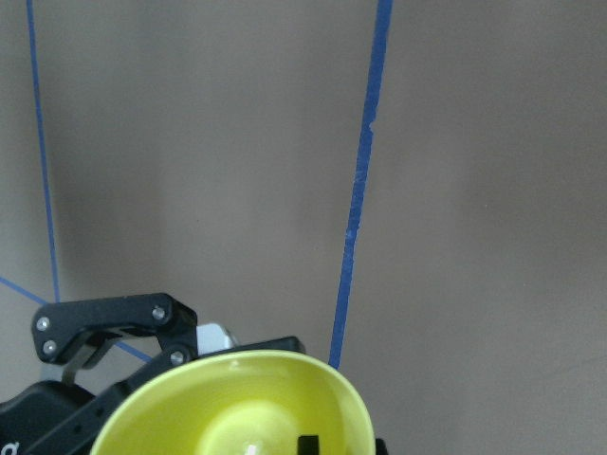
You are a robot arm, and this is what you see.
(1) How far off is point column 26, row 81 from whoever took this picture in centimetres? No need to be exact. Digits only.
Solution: 49
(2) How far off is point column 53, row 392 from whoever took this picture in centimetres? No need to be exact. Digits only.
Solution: 17
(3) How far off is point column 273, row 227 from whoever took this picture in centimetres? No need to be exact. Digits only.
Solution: 37
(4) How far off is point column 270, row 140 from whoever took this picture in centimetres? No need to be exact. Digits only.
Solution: 35
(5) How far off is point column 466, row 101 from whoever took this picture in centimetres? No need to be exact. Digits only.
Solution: 27
